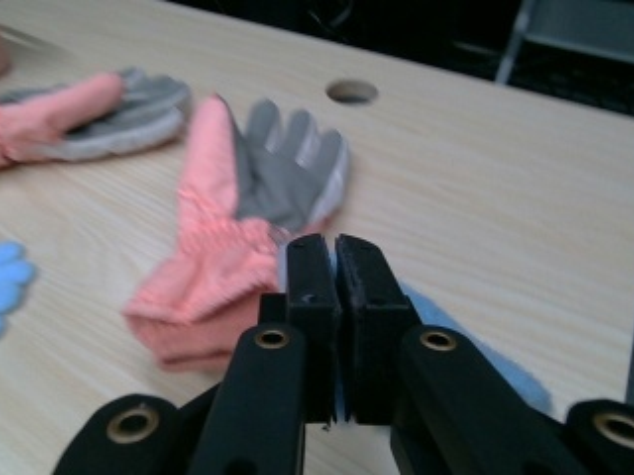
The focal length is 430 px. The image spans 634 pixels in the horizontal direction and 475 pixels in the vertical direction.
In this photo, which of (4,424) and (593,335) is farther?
(593,335)

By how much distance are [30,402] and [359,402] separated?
0.21 meters

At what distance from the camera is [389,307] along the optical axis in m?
0.08

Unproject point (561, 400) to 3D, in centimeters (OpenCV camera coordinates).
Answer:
(11.8, 8.0, 21.7)

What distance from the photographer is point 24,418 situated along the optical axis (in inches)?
7.92

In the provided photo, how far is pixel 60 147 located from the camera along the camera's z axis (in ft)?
1.04

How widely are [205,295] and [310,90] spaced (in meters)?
0.27

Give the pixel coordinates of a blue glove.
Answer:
[502, 371]

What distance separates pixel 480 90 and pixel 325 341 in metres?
0.40

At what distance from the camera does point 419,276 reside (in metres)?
0.27

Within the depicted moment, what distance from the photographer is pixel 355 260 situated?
9.3 centimetres

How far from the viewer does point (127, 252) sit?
27.4 centimetres

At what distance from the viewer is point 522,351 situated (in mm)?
234

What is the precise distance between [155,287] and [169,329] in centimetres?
2.2

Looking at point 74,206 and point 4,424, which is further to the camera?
point 74,206

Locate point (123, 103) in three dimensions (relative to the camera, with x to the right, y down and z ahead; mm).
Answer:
(-157, -109, 338)

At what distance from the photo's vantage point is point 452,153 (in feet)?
1.14
